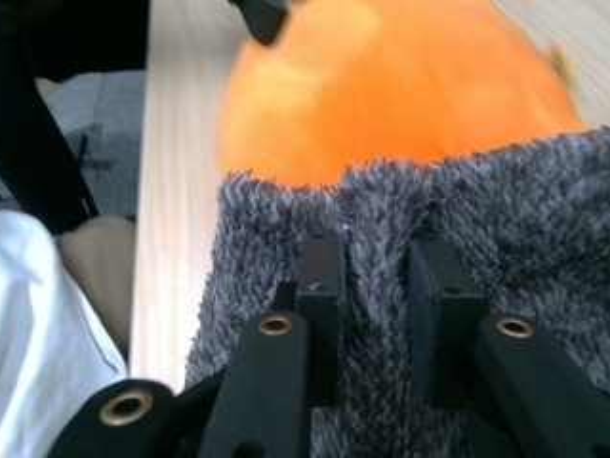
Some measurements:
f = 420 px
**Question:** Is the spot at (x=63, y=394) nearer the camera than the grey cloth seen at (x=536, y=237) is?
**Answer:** No.

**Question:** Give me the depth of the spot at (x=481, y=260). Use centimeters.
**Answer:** 9.6 centimeters.

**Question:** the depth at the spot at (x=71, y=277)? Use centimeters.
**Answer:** 28.6 centimeters.

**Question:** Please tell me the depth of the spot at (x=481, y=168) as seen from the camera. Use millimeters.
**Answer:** 95 millimeters.

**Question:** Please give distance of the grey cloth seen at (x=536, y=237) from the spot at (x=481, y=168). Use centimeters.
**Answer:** 2.0 centimeters.

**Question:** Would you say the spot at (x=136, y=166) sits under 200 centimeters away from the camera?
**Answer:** Yes.

